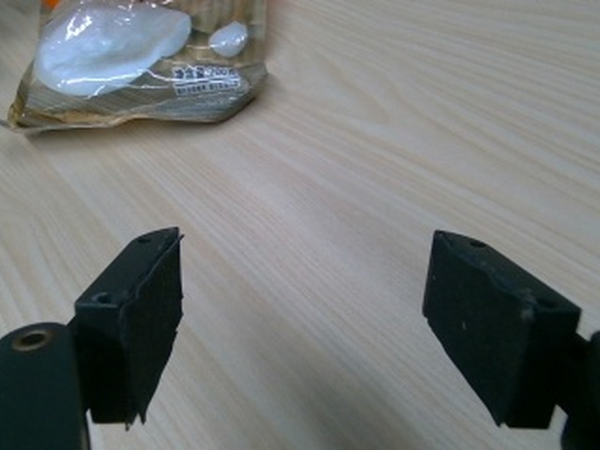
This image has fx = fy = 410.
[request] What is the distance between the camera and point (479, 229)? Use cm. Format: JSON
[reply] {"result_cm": 16.3}
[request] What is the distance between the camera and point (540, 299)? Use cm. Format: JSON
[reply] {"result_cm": 7.0}
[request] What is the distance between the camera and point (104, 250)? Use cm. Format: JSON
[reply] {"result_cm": 16.9}
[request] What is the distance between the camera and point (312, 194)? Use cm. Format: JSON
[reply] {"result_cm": 17.8}
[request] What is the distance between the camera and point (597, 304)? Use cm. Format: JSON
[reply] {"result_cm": 14.3}
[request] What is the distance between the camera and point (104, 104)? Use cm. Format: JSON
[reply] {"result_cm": 20.0}
